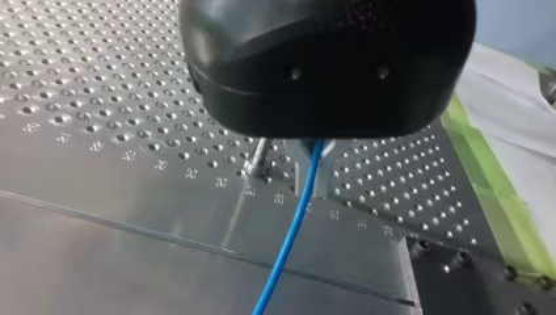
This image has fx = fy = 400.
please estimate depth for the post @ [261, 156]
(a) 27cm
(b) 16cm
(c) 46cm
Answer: a
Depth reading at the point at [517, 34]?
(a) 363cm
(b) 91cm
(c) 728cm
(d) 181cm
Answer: b
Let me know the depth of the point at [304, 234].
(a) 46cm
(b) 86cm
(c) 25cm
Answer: c
